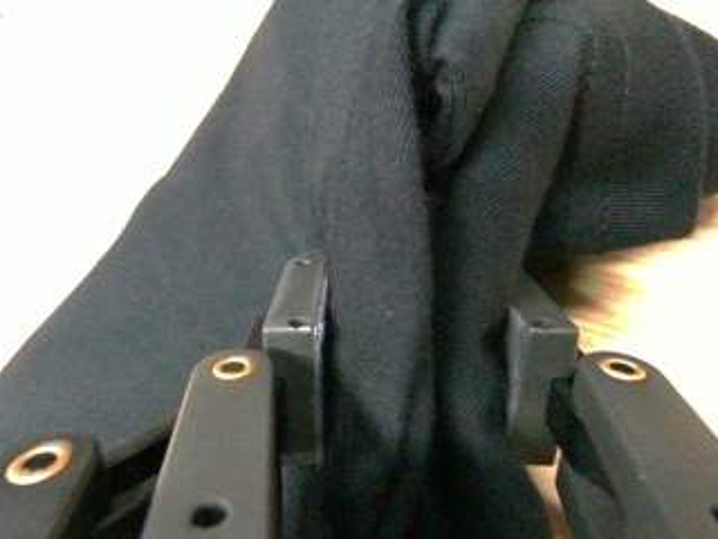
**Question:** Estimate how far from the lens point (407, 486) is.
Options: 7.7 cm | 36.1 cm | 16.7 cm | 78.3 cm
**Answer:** 7.7 cm

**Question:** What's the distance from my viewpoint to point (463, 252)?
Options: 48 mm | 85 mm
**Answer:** 85 mm

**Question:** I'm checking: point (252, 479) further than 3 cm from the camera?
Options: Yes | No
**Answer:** Yes

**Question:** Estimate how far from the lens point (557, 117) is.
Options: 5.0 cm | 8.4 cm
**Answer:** 8.4 cm

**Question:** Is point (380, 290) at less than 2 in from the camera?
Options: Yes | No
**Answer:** No

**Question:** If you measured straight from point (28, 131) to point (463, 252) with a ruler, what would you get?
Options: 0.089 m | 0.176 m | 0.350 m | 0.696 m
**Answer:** 0.350 m

